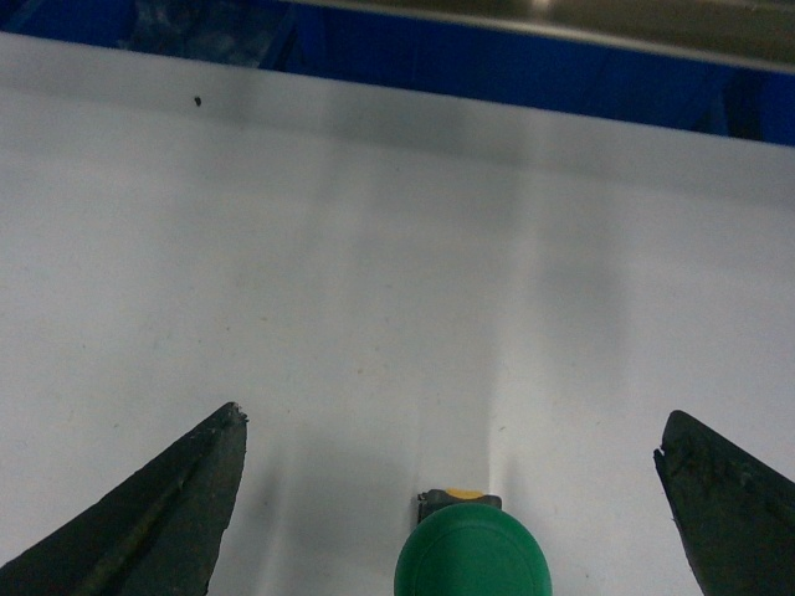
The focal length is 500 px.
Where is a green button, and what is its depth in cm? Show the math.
Pixel: (470, 549)
Edges: (403, 550), (539, 550)
Size in the image = 539 - 403 = 136 px
Actual size: about 3.3 cm
Distance from the camera = focal length * actual size / size in the image = 500 * 3.3 / 136 = 12.1 cm
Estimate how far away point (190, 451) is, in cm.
8.1
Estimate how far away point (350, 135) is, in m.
0.26
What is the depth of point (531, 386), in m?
0.21
